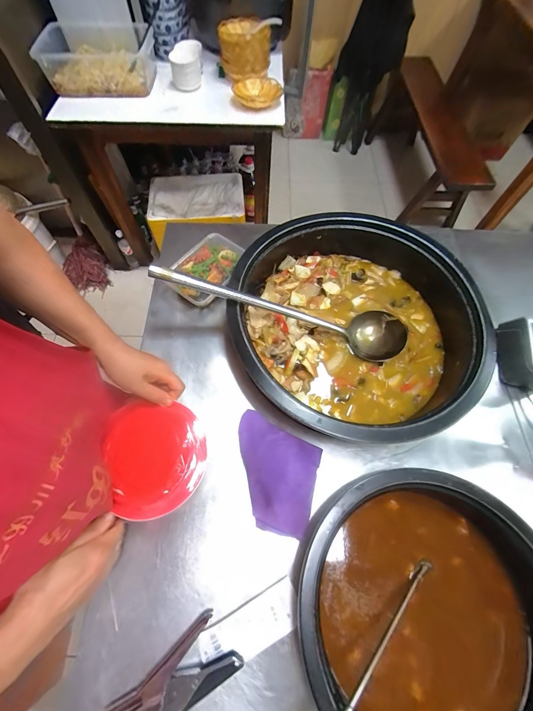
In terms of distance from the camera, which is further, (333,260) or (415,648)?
(333,260)

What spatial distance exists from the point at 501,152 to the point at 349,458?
2538 millimetres

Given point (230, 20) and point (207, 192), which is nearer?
point (230, 20)

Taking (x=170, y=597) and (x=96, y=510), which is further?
(x=170, y=597)

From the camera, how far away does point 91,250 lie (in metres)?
1.516

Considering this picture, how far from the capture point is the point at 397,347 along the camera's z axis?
637mm

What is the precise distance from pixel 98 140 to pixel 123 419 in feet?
3.764

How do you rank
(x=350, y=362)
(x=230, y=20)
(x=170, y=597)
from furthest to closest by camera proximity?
1. (x=230, y=20)
2. (x=350, y=362)
3. (x=170, y=597)

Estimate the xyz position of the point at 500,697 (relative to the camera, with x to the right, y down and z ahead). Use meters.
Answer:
(0.303, 0.443, 0.400)

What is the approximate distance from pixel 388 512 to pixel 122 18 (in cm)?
162.0

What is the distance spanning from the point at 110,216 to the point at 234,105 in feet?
2.398

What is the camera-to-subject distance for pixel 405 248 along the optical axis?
2.142 feet

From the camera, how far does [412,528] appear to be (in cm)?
49.1

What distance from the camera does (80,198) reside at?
1.241 meters

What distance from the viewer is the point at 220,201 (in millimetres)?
1368

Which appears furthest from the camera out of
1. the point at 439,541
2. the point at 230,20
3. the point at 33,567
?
the point at 230,20

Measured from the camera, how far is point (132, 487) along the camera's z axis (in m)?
0.414

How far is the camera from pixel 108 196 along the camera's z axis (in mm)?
1211

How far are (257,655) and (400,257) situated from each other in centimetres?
75.1

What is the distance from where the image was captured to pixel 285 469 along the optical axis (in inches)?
19.27

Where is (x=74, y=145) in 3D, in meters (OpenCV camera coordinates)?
(-0.689, -0.756, 1.039)

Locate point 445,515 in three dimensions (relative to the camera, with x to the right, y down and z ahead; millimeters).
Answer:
(294, 261, 499)

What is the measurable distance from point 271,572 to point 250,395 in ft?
0.892
